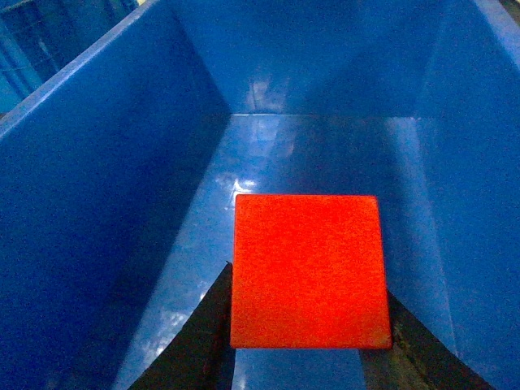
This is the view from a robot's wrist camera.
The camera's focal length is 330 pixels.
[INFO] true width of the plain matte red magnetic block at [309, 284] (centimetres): 3.5
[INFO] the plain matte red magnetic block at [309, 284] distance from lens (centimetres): 7.4
